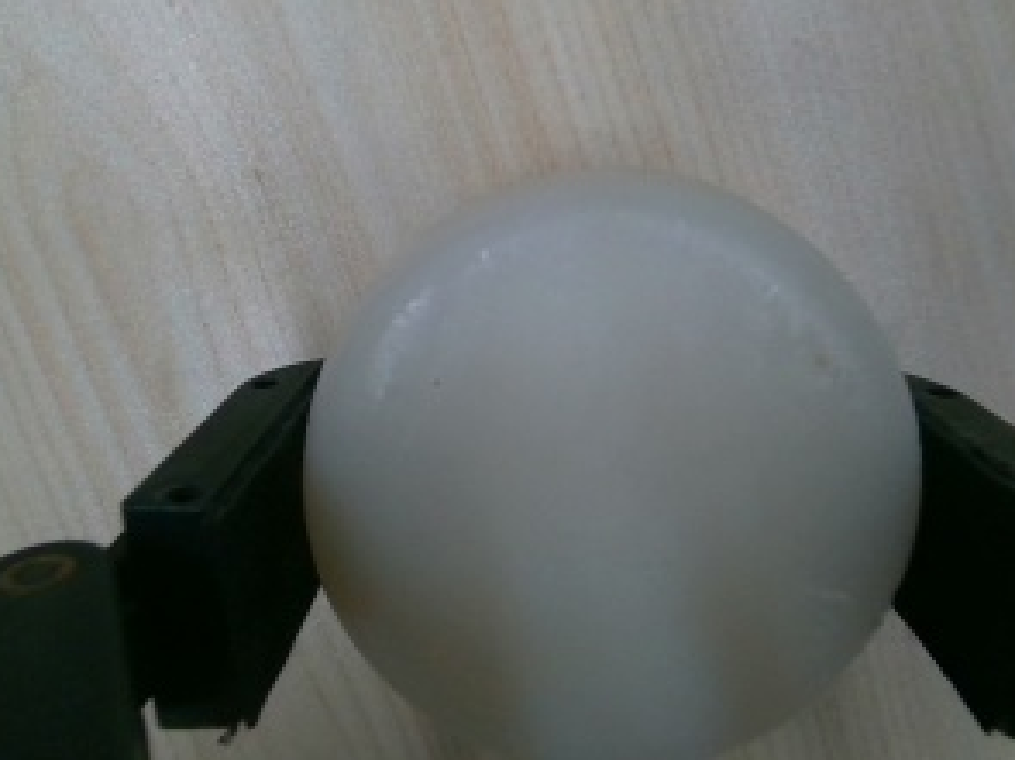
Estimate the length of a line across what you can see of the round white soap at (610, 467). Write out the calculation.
Actual span ≈ 6.0 cm
Edges: (307, 467), (916, 467)
Apparent span = 916 - 307 = 609 px
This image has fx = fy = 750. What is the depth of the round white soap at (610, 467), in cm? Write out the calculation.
Depth = focal length × actual span / apparent span = 750 × 6.0 / 609 = 7.4 cm
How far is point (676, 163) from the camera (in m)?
0.104
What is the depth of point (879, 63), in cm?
10.2
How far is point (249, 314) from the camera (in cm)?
10.8
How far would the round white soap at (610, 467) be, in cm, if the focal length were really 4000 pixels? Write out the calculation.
Depth = focal length × actual span / apparent span = 4000 × 6.0 / 609 = 39.4 cm
